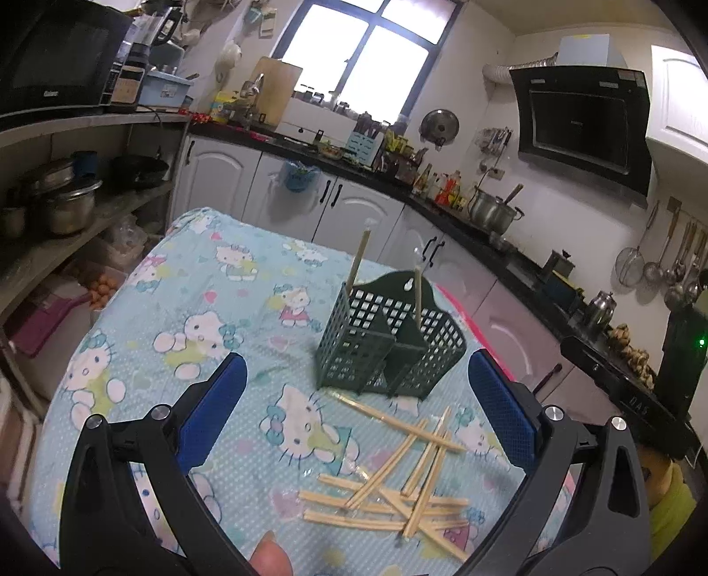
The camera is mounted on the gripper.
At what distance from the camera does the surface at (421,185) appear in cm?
181
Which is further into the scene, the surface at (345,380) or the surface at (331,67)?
surface at (331,67)
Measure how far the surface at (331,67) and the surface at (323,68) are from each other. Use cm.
6
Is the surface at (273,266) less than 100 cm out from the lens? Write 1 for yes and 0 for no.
1
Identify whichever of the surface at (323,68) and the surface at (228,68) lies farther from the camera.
surface at (323,68)
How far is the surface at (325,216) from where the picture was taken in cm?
143
